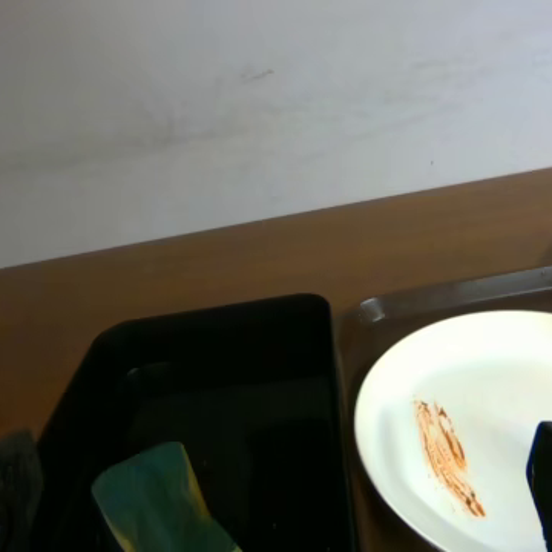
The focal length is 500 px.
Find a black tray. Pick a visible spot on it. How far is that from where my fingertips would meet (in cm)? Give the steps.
Where the fingertips would meet: pixel (283, 453), depth ~ 9.5 cm
Black tray: pixel (213, 377), depth ~ 38.4 cm
Ahead = object depth - fingertip depth = 38.4 - 9.5 = 28.9 cm
Right of the fingertips ~ -5.6 cm
Down from the fingertips ~ 4.4 cm
Distance = sqrt(ahead**2 + right**2 + down**2) = sqrt(28.9**2 + (-5.6)**2 + 4.4**2) = 29.8 cm
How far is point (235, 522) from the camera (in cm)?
27.3
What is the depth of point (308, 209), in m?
0.642
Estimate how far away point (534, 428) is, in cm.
28.4
